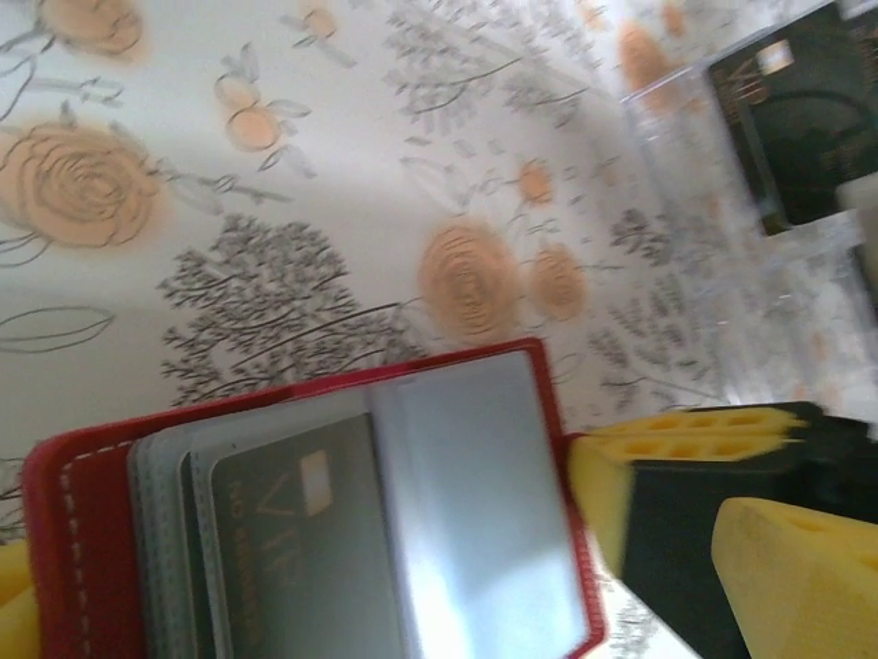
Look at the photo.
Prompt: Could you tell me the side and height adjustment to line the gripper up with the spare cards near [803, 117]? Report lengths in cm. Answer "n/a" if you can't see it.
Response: right: 15.6; up: 5.5

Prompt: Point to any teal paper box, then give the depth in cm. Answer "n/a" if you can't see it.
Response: n/a

